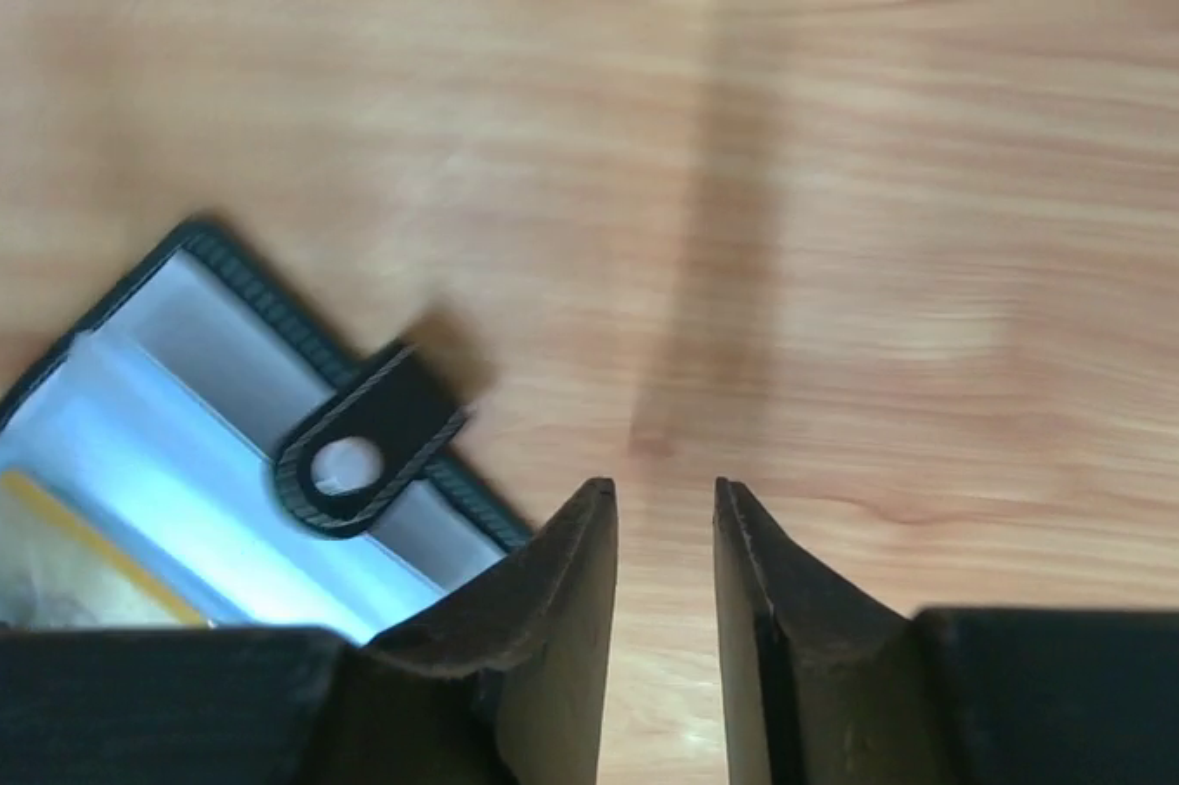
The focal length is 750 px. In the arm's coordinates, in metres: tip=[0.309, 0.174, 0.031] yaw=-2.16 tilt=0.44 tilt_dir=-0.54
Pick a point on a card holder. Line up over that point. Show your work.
Card holder: pixel (137, 493)
Going straight down, the gripper lands at: (640, 455)
Gap right in the image ≈ -0.110 m
Gap up in the image ≈ -0.003 m
Image right, in the arm's axes = (cos(yaw), sin(yaw)) = (cos(-2.16), sin(-2.16)) = (-0.556, -0.831)
Image up, in the arm's axes = (-sin(yaw), cos(yaw)) = (0.831, -0.556)
Move = gap right × image right + gap up × image up = -0.110 × (-0.556, -0.831) + (-0.003) × (0.831, -0.556) = (0.059, 0.093) m
Goal = tip + move = (0.309, 0.174) + (0.059, 0.093) = (0.368, 0.267) m
Distance to move = √(0.059² + 0.093²) = 0.110 m
Lined up before moving (within 0.02 m)? 0.110 ≥ 0.02, so no
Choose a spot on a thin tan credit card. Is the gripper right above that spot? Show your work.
Thin tan credit card: pixel (35, 572)
Going straight down, the gripper lands at: (640, 455)
Gap right in the image ≈ -0.144 m
Gap up in the image ≈ -0.026 m
Image right, in the arm's axes = (cos(yaw), sin(yaw)) = (cos(-2.16), sin(-2.16)) = (-0.556, -0.831)
Image up, in the arm's axes = (-sin(yaw), cos(yaw)) = (0.831, -0.556)
Move = gap right × image right + gap up × image up = -0.144 × (-0.556, -0.831) + (-0.026) × (0.831, -0.556) = (0.058, 0.134) m
Goal = tip + move = (0.309, 0.174) + (0.058, 0.134) = (0.367, 0.308) m
Distance to move = √(0.058² + 0.134²) = 0.146 m
Lined up (within 0.02 m)? 0.146 ≥ 0.02, so no
